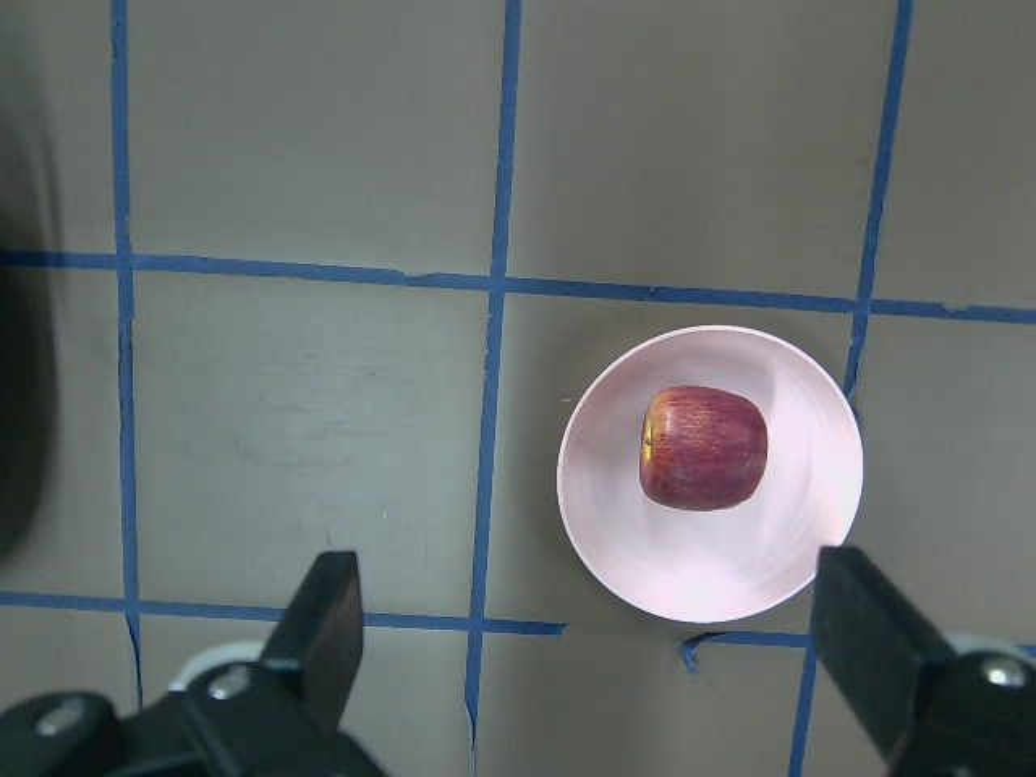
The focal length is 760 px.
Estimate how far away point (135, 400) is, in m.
0.49
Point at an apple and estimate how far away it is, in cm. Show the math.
Pixel: (703, 441)
Endpoints: (641, 441), (766, 455)
Apparent size = √((766 - 641)² + (455 - 441)²) = 126 px
Real size ≈ 7.1 cm
Depth = focal length · real size / apparent size = 760 · 7.1 / 126 = 42.8 cm
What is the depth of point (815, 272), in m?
0.49
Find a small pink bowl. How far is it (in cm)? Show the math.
Pixel: (682, 565)
Endpoints: (613, 592), (803, 355)
Apparent size = √((803 - 613)² + (592 - 355)²) = 304 px
Real size ≈ 19.4 cm
Depth = focal length · real size / apparent size = 760 · 19.4 / 304 = 48.5 cm
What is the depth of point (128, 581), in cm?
51.5
